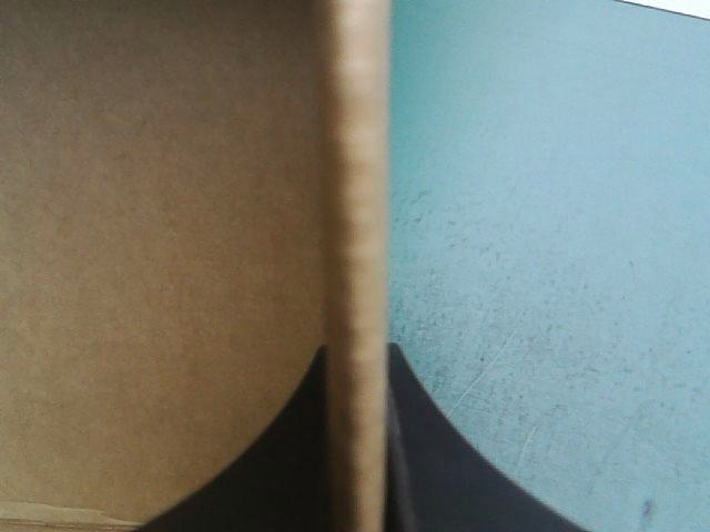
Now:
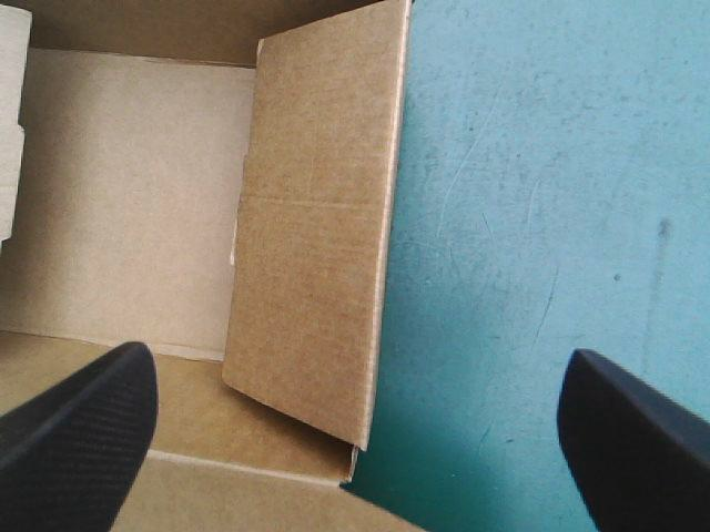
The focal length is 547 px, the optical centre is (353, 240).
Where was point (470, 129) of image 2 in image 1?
[481, 359]
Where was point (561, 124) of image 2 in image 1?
[565, 378]
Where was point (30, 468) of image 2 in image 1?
on the gripper
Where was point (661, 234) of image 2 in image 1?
[645, 514]
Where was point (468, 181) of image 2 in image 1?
[470, 407]
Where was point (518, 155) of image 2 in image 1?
[520, 396]
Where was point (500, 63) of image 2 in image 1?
[519, 307]
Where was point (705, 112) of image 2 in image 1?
[701, 403]
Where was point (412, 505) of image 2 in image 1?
out of view
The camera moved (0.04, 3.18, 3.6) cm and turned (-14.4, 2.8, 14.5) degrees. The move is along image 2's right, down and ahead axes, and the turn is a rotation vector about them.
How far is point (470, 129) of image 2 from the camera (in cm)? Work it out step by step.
Same point in image 1: (481, 359)
Lens distortion: small
With the camera's turn undone = (481, 359) rotated by (14.4, -2.8, -14.5) degrees = (459, 189)
Parallax in y = 189 - 129 = 60 px
Pixels from centre = 189 - 240 = -51 px
Depth = (focal length * move down - pixels from centre * move ahead) / parallax = (547 * 3.18 - (-51) * 3.6) / 60 = (1739.46 - (-183.6)) / 60 = 1923.06 / 60 = 32.1 cm
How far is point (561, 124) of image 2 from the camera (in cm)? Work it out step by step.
Same point in image 1: (565, 378)
Lens distortion: small
With the camera's turn undone = (565, 378) rotated by (14.4, -2.8, -14.5) degrees = (541, 186)
Parallax in y = 186 - 124 = 62 px
Pixels from centre = 186 - 240 = -54 px
Depth = (focal length * move down - pixels from centre * move ahead) / parallax = (547 * 3.18 - (-54) * 3.6) / 62 = (1739.46 - (-194.4)) / 62 = 1933.86 / 62 = 31.2 cm
